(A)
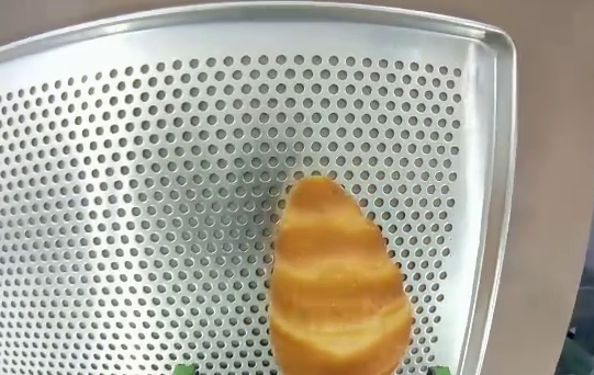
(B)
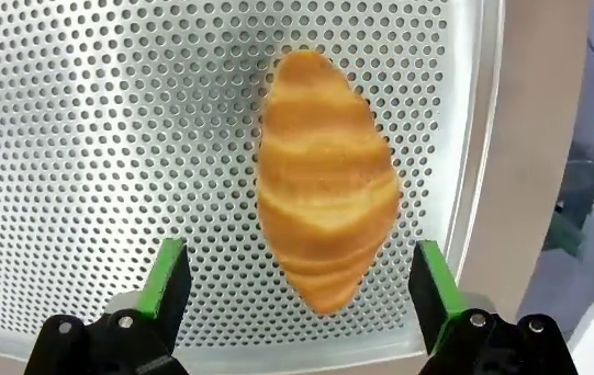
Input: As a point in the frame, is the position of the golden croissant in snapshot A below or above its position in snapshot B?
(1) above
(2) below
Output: (2)
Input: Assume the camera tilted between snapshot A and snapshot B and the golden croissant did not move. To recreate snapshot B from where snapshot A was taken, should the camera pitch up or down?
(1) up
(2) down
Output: (2)
